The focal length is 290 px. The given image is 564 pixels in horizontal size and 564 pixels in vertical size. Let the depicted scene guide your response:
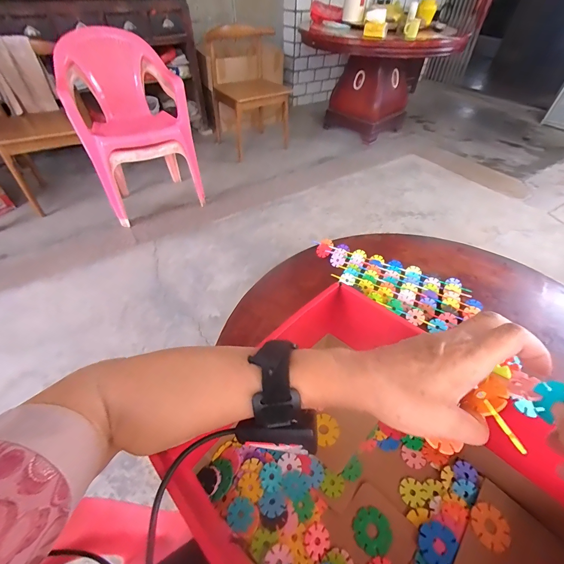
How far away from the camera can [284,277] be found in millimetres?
622

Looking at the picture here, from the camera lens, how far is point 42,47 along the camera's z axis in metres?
1.379

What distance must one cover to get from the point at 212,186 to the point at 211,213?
1.636ft

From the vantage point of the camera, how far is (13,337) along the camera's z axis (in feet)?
3.514

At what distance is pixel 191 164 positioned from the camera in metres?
1.519

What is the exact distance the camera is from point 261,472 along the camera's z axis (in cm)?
35.5

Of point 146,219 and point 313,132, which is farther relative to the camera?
point 313,132

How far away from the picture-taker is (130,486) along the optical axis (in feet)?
2.657

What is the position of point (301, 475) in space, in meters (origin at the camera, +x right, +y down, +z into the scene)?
(0.025, 0.246, 0.363)

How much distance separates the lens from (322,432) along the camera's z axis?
1.308ft

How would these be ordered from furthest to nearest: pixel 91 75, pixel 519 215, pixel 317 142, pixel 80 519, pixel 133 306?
pixel 317 142 → pixel 519 215 → pixel 91 75 → pixel 133 306 → pixel 80 519

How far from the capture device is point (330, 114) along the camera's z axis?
2.184m

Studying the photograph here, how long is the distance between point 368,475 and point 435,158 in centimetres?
221.9

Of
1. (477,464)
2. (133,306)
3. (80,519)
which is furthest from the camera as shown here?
(133,306)

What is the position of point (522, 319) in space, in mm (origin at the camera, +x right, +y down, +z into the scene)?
(463, 72, 551)

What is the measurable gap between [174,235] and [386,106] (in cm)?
177.2

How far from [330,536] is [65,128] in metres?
1.744

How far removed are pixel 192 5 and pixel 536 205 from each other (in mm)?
2496

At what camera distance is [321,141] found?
87.99 inches

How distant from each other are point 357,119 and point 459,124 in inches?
33.85

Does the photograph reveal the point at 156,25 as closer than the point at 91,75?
No

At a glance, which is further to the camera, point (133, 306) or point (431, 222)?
point (431, 222)

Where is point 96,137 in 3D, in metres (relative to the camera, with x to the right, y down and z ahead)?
(-0.813, -0.631, 1.252)
